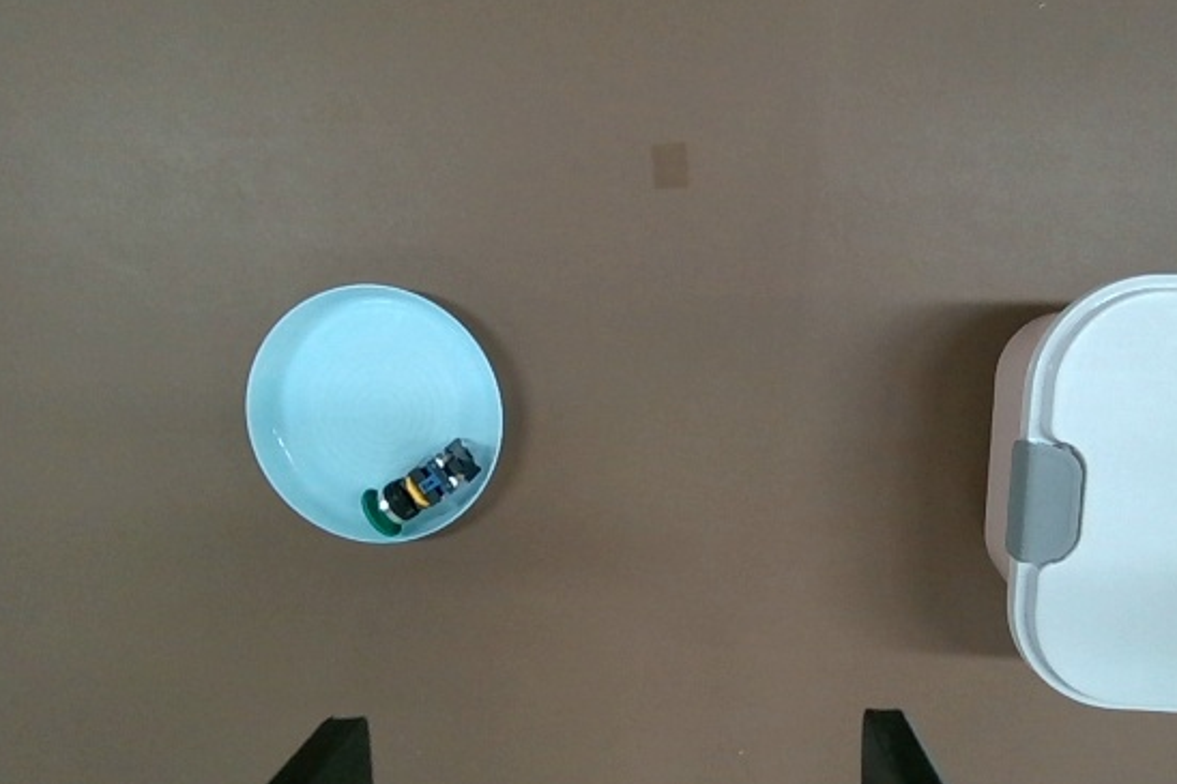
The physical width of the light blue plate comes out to 0.184 m.
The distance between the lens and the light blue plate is 0.601 m.
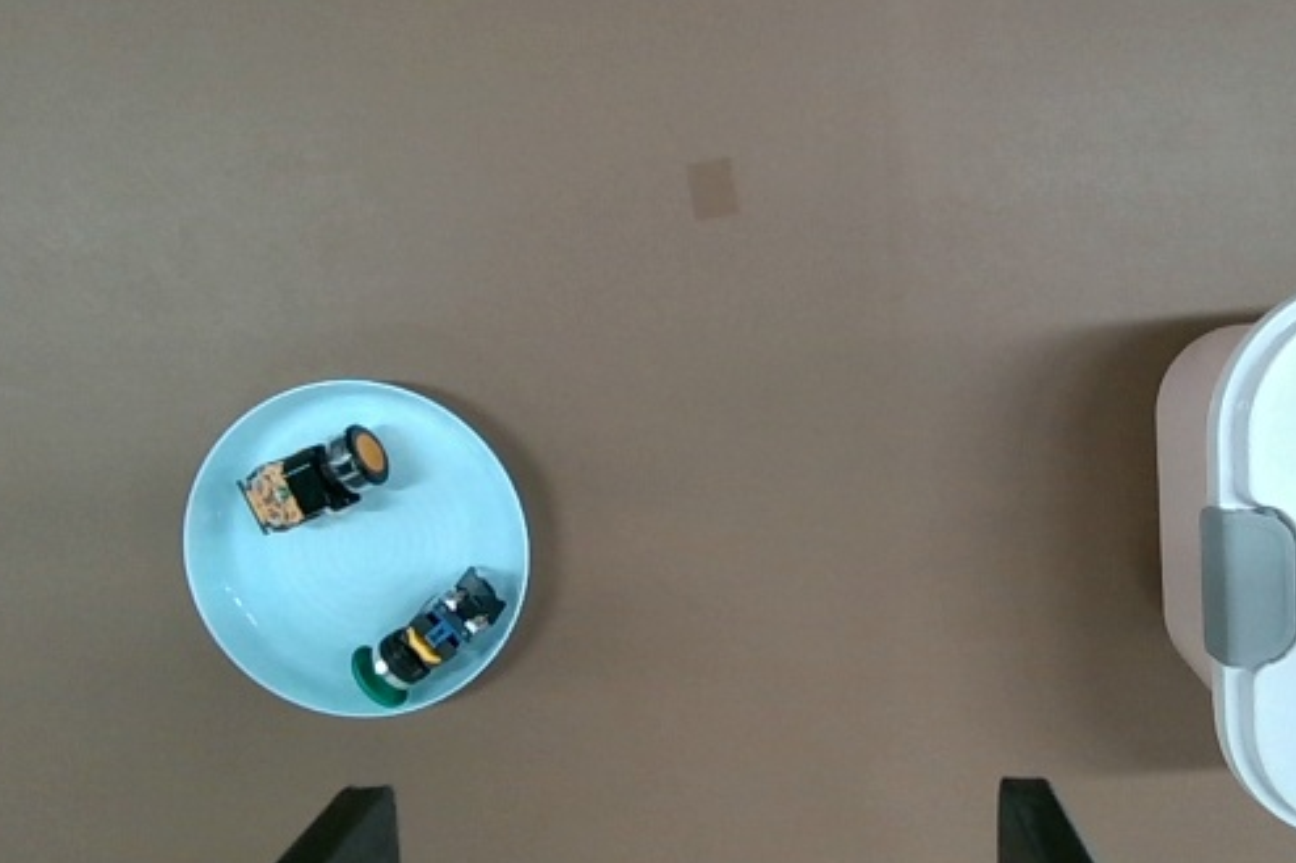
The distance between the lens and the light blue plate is 0.564 m.
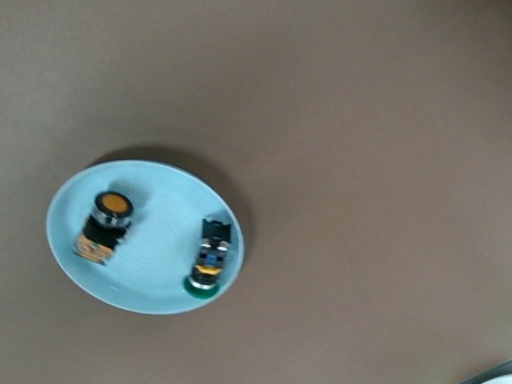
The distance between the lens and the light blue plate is 0.468 m.
